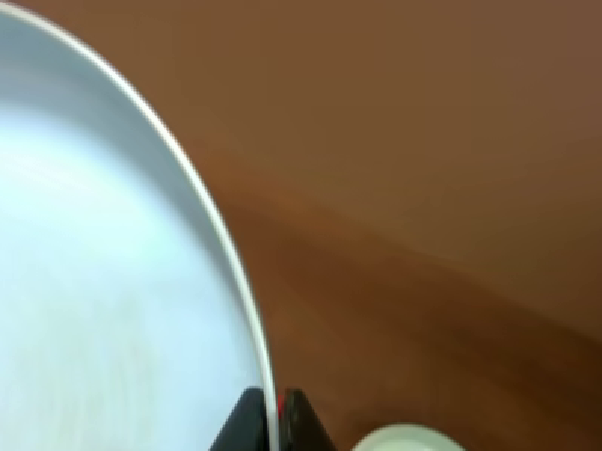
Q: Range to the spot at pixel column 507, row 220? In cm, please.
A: 54.2 cm
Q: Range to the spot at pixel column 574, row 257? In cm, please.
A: 57.1 cm
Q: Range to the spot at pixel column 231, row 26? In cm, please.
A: 41.3 cm
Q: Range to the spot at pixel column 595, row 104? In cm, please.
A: 42.2 cm
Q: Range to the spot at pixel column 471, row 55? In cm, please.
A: 40.4 cm
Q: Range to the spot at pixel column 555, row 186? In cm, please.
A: 49.5 cm
